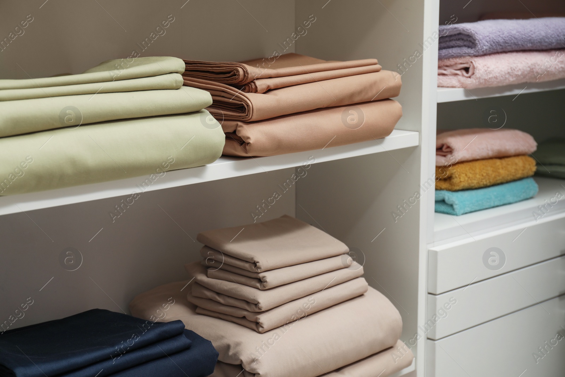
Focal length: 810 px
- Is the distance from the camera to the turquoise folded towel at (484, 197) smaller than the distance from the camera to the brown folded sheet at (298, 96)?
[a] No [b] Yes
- a
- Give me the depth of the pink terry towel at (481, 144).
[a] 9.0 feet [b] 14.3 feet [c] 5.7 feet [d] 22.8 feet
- c
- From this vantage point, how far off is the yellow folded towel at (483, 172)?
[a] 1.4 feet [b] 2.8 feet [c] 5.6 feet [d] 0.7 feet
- c
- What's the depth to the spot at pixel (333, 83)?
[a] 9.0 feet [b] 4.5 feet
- b
